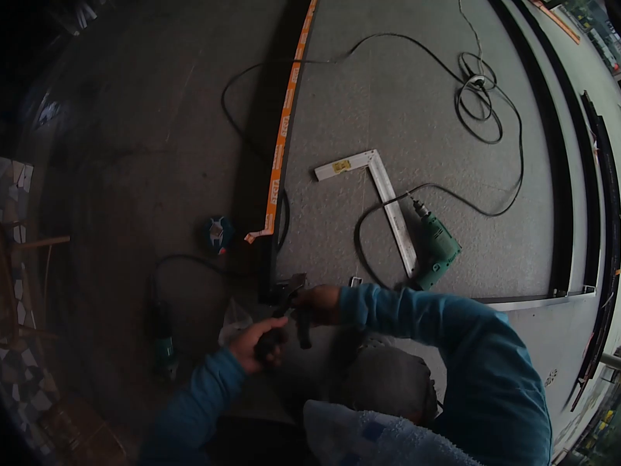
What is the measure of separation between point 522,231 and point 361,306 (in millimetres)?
712

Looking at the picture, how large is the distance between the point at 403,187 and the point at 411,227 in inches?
4.37

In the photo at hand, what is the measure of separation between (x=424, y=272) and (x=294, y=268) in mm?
340

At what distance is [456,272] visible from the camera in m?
0.586

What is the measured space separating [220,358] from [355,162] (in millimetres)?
527

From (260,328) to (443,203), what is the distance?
0.566m

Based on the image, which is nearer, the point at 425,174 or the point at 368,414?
the point at 368,414

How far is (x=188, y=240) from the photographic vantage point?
0.586 m

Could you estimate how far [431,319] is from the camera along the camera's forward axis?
0.984 feet

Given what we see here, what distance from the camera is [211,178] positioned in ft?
1.972

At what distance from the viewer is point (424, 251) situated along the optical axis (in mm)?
566

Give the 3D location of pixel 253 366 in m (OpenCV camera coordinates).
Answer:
(-0.094, 0.207, 0.325)

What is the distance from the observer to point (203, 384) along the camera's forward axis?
10.90 inches

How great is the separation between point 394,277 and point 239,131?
58.1cm

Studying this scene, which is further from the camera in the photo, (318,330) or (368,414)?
(318,330)

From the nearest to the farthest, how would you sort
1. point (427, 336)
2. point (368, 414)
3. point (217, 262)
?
1. point (368, 414)
2. point (427, 336)
3. point (217, 262)

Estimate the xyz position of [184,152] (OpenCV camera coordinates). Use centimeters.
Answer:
(-37.7, -23.7, 60.4)

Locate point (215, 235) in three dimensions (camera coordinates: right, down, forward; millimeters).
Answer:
(-236, 6, 559)

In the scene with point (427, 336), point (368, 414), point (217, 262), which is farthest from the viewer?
point (217, 262)

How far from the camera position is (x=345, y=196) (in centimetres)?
59.6

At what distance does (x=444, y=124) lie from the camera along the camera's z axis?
23.57 inches

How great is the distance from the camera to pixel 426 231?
22.01 inches
